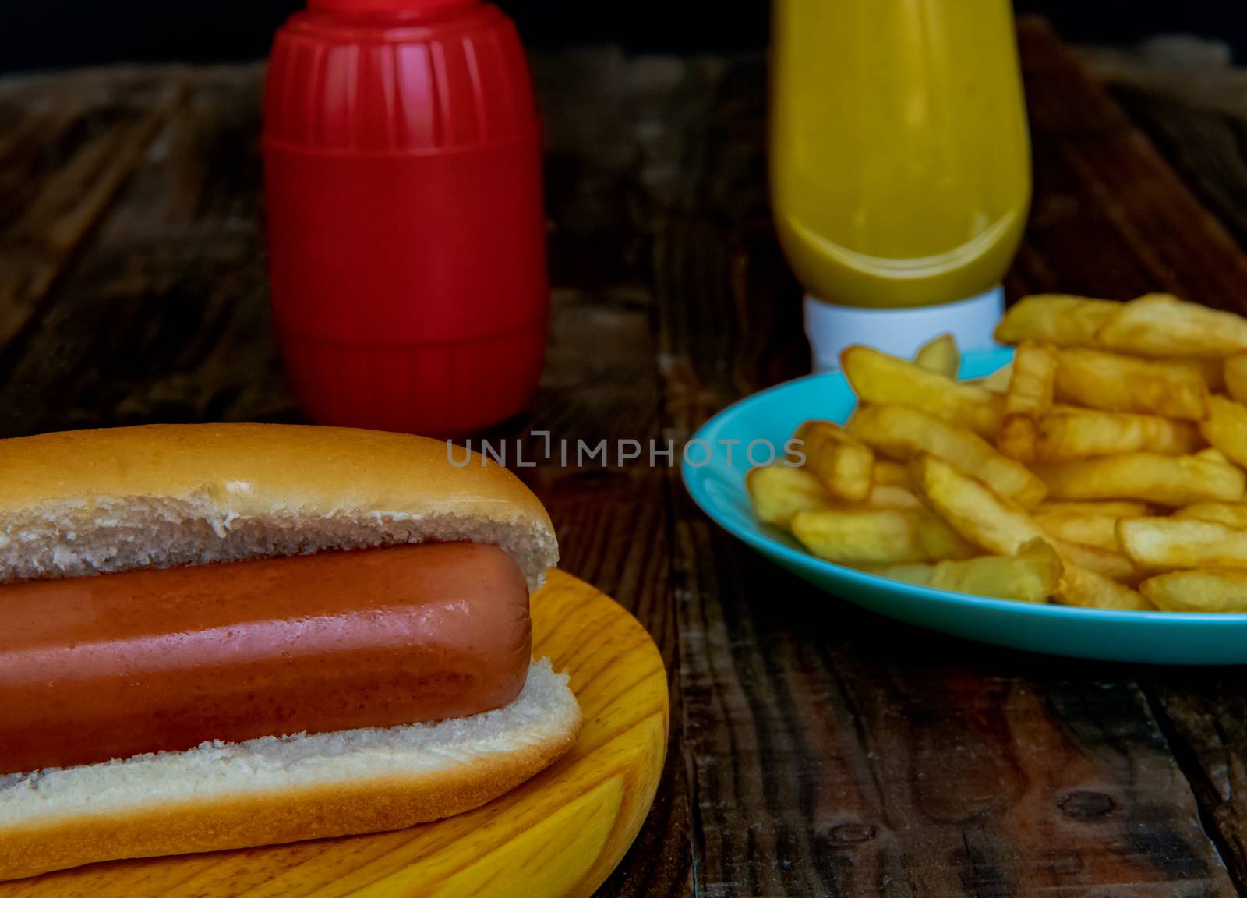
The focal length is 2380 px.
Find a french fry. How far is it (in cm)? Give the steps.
Position in the image: (944, 446)
Opposite edges: (857, 413), (1047, 490)
Span in pixels = sqrt((1047 - 857)^2 + (490 - 413)^2) = 205 px
True span: about 4.9 cm
Depth = focal length * true span / span in pixels = 2380 * 4.9 / 205 = 56.9 cm
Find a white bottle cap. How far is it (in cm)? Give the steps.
Position in the image: (898, 327)
Opposite edges: (806, 334), (1003, 312)
Span in pixels = sqrt((1003 - 806)^2 + (334 - 312)^2) = 198 px
True span: about 6.1 cm
Depth = focal length * true span / span in pixels = 2380 * 6.1 / 198 = 73.3 cm
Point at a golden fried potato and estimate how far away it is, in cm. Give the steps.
Position in the image: (1145, 478)
Opposite edges: (1035, 471), (1242, 480)
Span in pixels = sqrt((1242 - 1035)^2 + (480 - 471)^2) = 207 px
True span: about 4.8 cm
Depth = focal length * true span / span in pixels = 2380 * 4.8 / 207 = 55.2 cm
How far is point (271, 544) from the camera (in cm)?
50.8
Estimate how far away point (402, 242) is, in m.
0.648
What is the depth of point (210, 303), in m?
0.847
